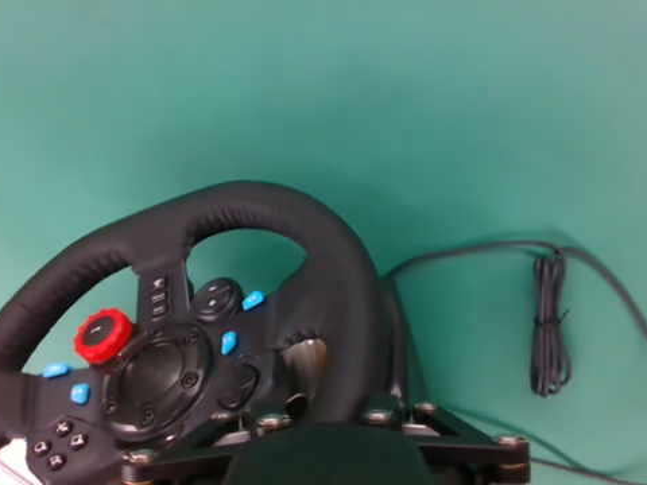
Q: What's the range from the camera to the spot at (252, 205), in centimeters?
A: 37.6 cm
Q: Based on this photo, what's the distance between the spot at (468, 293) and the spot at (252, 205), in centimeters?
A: 18.4 cm
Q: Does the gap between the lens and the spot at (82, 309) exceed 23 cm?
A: Yes
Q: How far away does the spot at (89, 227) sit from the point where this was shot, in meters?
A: 0.511 m
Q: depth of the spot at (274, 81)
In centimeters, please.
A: 47.1 cm
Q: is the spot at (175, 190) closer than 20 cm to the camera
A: No
